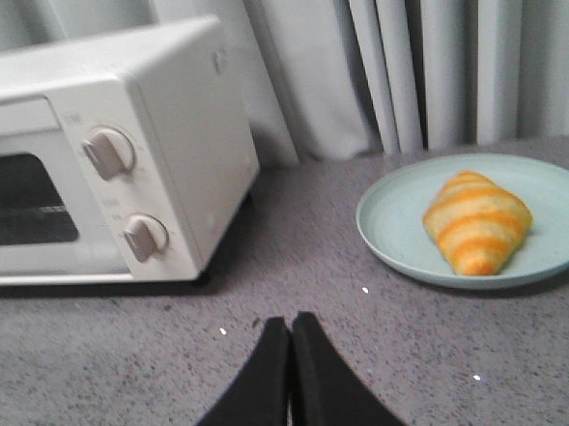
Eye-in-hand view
**Question:** What lateral direction in this image must the teal plate near (396,216) travel to become aligned with the gripper?
Options: right | left
**Answer:** left

**Question:** Looking at this image, would you say the gripper sits to the right of the bread near (478,222)?
Options: Yes | No
**Answer:** No

